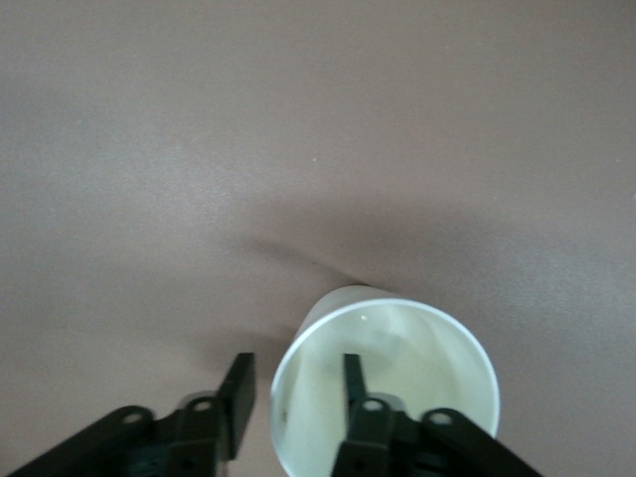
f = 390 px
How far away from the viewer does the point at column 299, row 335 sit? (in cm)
13.0 cm

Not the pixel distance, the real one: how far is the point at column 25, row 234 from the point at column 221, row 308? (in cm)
10.9 cm

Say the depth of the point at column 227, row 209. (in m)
0.202 m

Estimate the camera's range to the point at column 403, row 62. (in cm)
20.0 cm

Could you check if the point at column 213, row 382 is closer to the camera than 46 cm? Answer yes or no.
Yes

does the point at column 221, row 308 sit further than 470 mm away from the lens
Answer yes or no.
No

